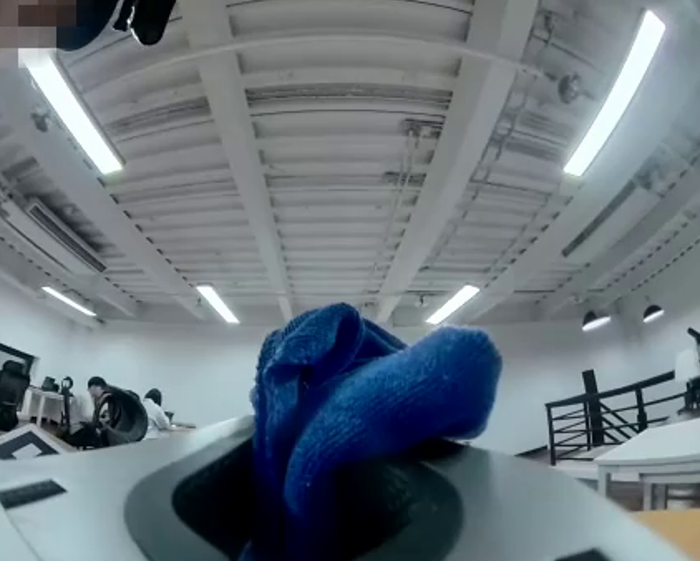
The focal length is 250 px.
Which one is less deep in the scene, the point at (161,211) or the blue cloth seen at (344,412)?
the blue cloth seen at (344,412)
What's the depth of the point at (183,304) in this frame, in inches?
137.5 inches
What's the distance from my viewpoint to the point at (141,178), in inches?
69.1 inches
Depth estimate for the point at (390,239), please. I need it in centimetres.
292.5 centimetres
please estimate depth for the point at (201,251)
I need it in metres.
2.822 metres
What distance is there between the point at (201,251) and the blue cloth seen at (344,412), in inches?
132.1 inches
